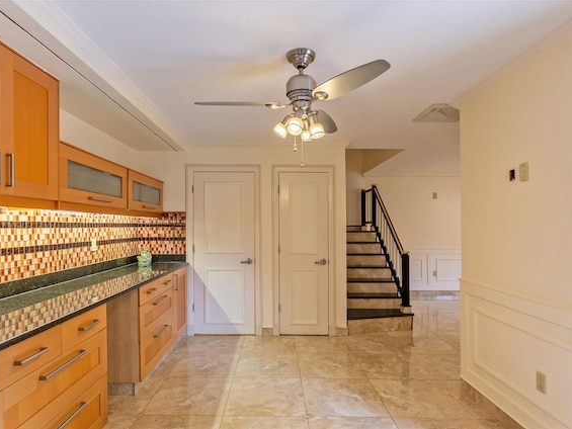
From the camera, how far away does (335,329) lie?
3934 millimetres

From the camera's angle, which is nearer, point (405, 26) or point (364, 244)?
point (405, 26)

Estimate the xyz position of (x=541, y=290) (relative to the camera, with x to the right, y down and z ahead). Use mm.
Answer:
(1470, 441, 1851)

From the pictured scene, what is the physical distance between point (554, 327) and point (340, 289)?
2342 millimetres

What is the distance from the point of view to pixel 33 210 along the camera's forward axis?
231 cm

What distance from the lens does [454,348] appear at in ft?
11.6

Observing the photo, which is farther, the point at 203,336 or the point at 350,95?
the point at 203,336

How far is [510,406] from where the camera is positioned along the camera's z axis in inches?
81.4

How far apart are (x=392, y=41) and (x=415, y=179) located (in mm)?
5040

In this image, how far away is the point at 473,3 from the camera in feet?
4.74

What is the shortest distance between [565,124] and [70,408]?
3.04m

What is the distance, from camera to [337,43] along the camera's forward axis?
1741 mm

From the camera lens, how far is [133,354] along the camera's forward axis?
2.56 meters

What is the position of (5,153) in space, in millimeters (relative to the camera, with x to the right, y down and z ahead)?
(-1347, -294, 1531)

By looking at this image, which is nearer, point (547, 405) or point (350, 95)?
point (547, 405)

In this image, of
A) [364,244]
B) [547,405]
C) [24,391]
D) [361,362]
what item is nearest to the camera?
[24,391]

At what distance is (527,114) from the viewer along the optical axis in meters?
1.94

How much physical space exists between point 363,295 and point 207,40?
3.75 metres

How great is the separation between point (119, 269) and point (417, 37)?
332cm

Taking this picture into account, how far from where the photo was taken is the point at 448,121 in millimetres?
3064

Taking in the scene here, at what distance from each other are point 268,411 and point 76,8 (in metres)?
2.65

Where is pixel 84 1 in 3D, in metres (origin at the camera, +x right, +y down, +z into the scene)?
(-0.89, -0.95, 1.42)

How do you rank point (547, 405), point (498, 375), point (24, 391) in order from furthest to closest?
point (498, 375), point (547, 405), point (24, 391)
